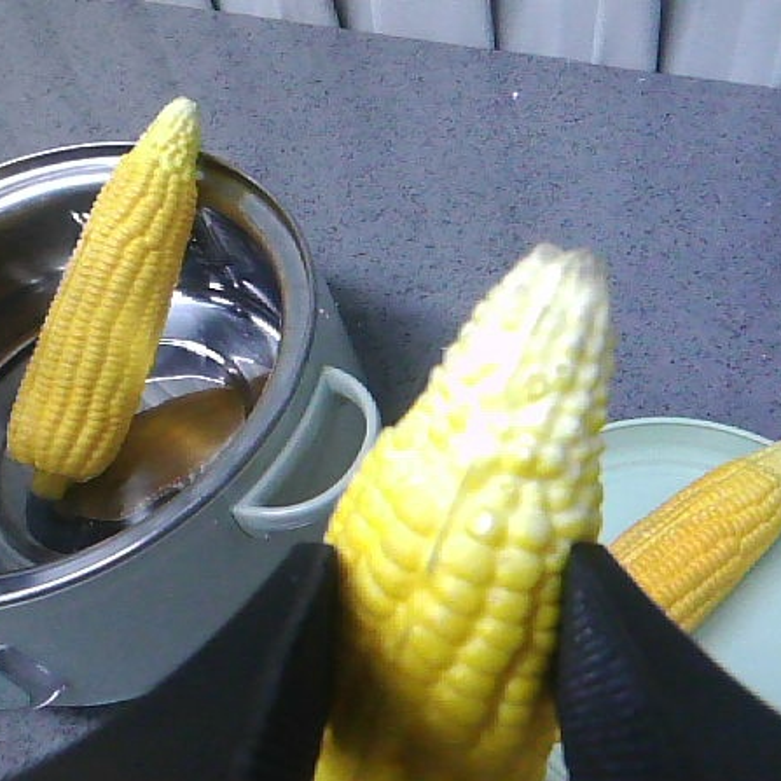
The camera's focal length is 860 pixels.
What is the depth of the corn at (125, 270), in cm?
40.0
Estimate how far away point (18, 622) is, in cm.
31.1
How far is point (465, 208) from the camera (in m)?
0.574
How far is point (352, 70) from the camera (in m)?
0.673
